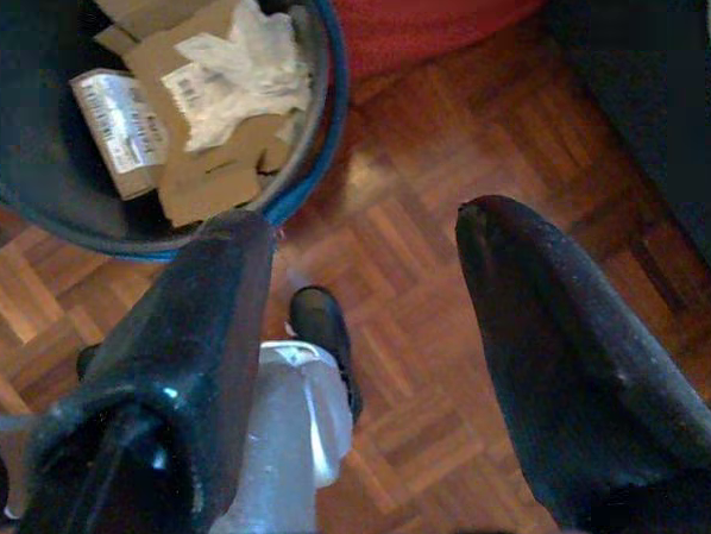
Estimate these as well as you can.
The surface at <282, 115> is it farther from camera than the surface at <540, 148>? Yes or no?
No.
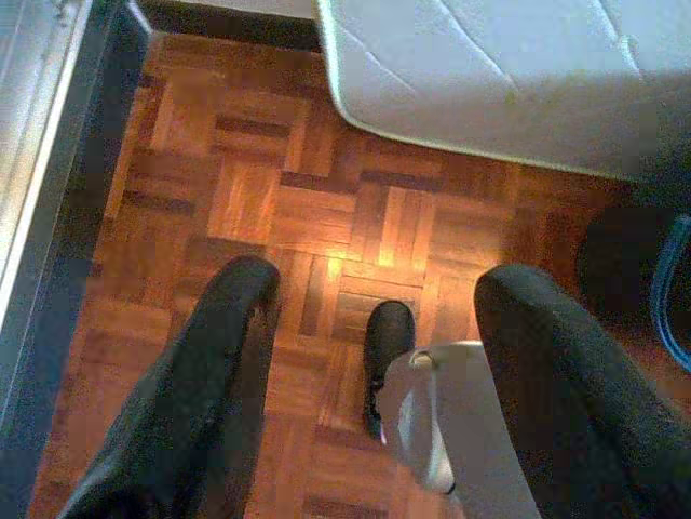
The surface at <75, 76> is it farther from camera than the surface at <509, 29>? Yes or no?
Yes.
